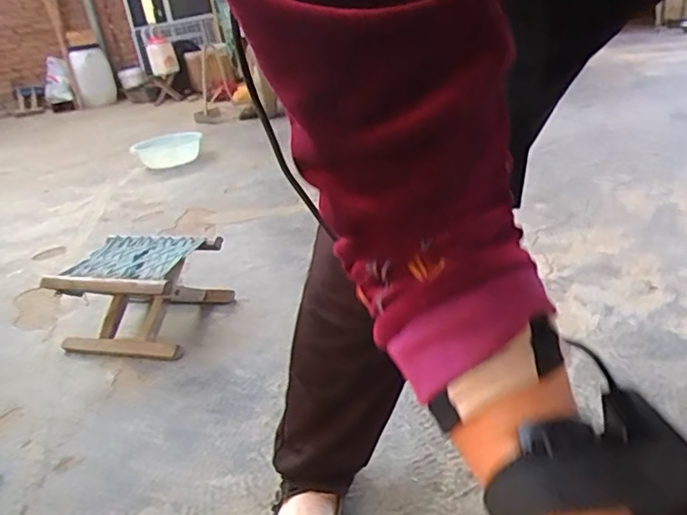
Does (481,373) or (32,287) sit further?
(32,287)

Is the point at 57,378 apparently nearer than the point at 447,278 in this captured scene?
No

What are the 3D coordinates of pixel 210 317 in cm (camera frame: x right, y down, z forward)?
(-30.3, 13.8, 126.9)

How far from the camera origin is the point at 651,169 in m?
1.699

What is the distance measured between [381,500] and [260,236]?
3.722 ft

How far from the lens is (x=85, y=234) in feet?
7.032

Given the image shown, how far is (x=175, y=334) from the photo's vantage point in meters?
1.189

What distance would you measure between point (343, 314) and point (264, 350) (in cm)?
66.6

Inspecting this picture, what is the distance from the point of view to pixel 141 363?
3.576 feet

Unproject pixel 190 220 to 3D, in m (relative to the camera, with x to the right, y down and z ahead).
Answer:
(-0.548, -0.133, 1.998)

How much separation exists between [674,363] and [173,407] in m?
0.823

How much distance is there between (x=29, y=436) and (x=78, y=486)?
0.198 m

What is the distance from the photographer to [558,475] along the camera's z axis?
0.202 meters

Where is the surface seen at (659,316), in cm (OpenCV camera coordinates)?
(55.3, 10.3, 97.0)

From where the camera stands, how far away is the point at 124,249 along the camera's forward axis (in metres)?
1.256

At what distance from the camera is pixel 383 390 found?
57.6 cm

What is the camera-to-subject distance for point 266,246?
1639mm

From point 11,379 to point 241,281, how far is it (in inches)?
21.08

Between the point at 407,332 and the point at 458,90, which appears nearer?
the point at 458,90

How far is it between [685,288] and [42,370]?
4.279 ft

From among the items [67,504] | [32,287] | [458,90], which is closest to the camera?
[458,90]

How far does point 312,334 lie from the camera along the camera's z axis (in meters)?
0.523

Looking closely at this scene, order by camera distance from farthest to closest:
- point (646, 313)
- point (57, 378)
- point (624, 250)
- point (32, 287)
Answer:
point (32, 287)
point (624, 250)
point (57, 378)
point (646, 313)
